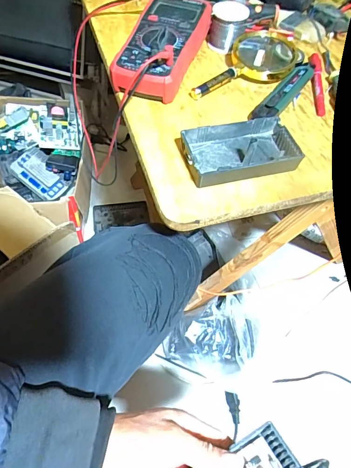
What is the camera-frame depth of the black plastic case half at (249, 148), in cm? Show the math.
Opposite edges: (184, 160), (294, 140)
Real size across the view ~ 12.7 cm
Size in the image = sqrt((294 - 184)**2 + (160 - 140)**2) = 112 px
Focal length ~ 350 px
Depth = focal length * real size / size in the image = 350 * 12.7 / 112 = 39.7 cm
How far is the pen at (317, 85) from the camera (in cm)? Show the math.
Opposite edges: (313, 53), (321, 117)
Real size across the view ~ 9.1 cm
Size in the image = sqrt((321 - 313)**2 + (117 - 53)**2) = 64 px
Depth = focal length * real size / size in the image = 350 * 9.1 / 64 = 49.8 cm
